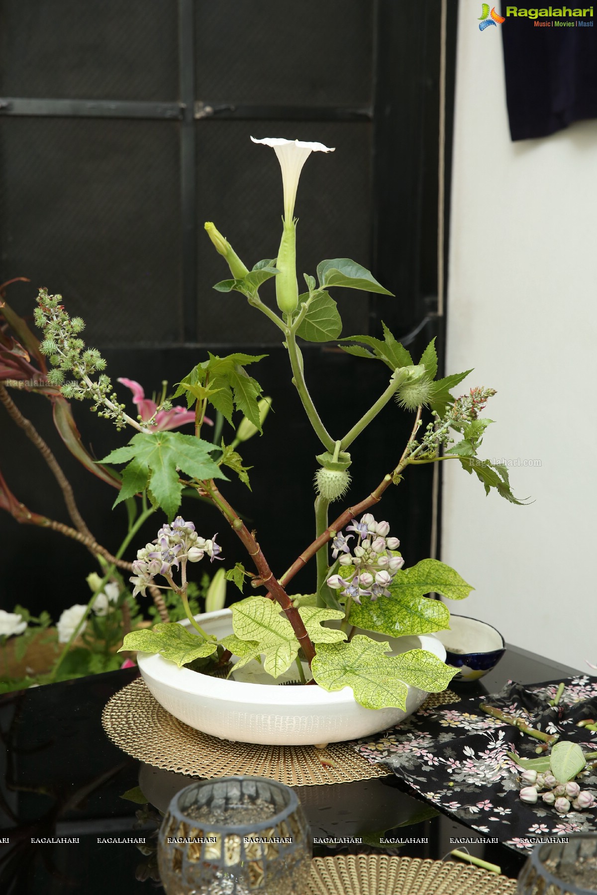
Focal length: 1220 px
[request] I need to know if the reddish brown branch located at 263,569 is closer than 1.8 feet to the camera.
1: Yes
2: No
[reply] 2
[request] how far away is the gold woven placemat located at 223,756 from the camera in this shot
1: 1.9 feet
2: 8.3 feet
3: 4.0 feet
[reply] 3
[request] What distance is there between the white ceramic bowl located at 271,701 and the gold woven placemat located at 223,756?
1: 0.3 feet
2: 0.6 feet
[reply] 1
